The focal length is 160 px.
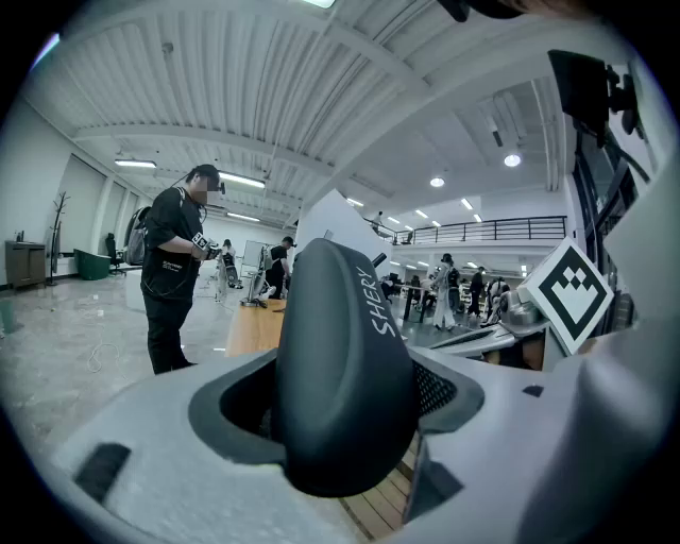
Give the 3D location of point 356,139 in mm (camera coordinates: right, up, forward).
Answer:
(244, 1974, 2002)

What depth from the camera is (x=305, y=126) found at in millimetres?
1799

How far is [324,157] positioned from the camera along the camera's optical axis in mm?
2489

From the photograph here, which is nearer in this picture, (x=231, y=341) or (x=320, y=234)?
(x=231, y=341)

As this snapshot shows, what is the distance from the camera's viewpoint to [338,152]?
2.326 metres

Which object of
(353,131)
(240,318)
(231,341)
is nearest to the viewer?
(231,341)

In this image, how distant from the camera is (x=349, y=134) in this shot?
1.922 meters

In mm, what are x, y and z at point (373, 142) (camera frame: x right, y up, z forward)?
(437, 1689, 1755)

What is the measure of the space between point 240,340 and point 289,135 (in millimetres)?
2747

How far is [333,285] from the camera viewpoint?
0.322 ft

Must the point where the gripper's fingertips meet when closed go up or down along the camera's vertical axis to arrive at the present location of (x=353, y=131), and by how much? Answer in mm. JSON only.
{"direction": "up", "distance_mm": 2048}

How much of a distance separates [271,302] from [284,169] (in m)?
2.917

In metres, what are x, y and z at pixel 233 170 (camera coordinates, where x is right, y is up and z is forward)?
(-2.396, 2.262, 2.855)

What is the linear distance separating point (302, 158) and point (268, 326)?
2.692 meters

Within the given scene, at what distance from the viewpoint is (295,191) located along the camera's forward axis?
394.7 centimetres

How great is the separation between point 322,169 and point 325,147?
0.402 meters

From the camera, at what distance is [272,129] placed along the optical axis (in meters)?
1.791

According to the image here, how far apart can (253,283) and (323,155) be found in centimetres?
249.2

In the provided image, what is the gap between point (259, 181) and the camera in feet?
9.185

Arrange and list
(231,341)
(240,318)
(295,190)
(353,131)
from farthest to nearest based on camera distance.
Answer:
(295,190) > (353,131) > (240,318) > (231,341)

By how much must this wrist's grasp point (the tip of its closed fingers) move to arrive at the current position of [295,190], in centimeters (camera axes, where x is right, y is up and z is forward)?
(-117.2, 217.5, 377.4)

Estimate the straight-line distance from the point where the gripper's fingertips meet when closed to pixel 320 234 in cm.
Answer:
446.8

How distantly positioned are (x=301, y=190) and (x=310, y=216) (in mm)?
721

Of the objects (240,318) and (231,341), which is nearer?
(231,341)

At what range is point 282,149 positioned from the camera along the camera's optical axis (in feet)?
7.064

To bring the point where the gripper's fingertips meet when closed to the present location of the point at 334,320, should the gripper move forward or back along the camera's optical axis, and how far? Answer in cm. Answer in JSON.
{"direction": "back", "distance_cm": 2.6}
